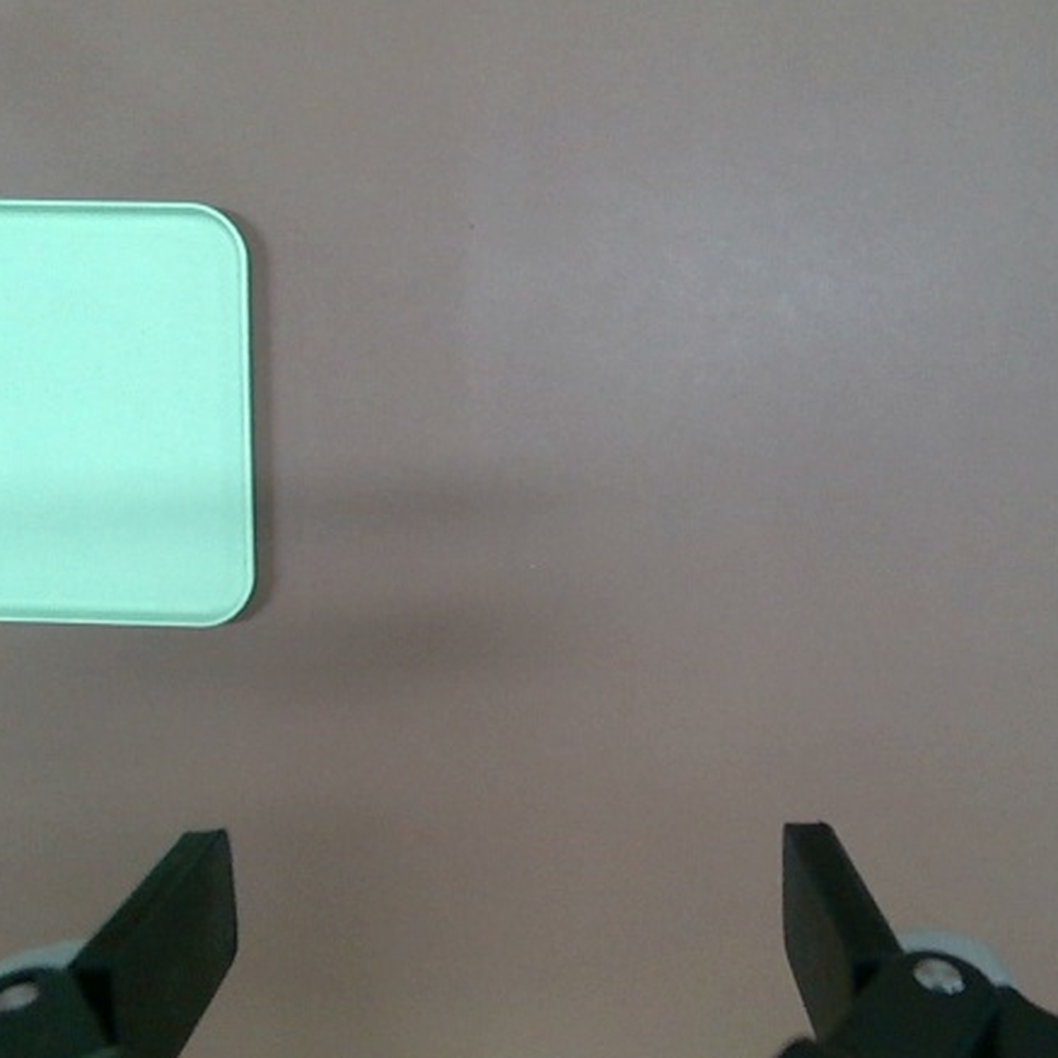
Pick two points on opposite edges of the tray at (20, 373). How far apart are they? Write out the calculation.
Real size: about 26.7 cm
Edge pixels: (18, 619), (26, 201)
Size in pixels = sqrt((26 - 18)^2 + (619 - 201)^2) = 418 px
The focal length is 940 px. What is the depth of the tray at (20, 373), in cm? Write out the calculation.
Depth = focal length * real size / size in pixels = 940 * 26.7 / 418 = 60.0 cm
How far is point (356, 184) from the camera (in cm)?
57.3
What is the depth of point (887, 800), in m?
0.617
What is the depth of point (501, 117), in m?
0.566
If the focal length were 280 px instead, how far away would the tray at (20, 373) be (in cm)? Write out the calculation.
Depth = focal length * real size / size in pixels = 280 * 26.7 / 418 = 17.9 cm
